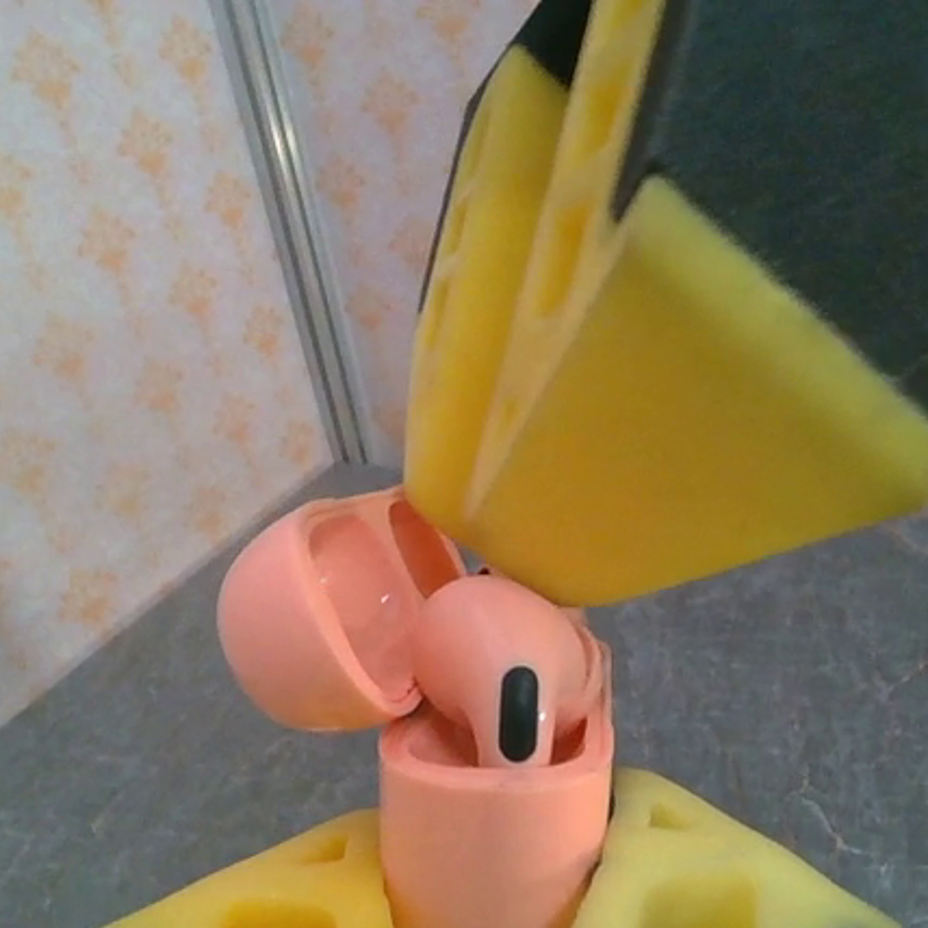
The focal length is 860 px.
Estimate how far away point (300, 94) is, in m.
0.784
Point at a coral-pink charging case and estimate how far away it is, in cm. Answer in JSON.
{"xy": [324, 595], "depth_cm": 7.2}
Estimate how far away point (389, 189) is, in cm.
79.2
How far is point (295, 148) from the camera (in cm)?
80.4
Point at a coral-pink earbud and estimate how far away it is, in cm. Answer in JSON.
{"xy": [497, 651], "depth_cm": 7.7}
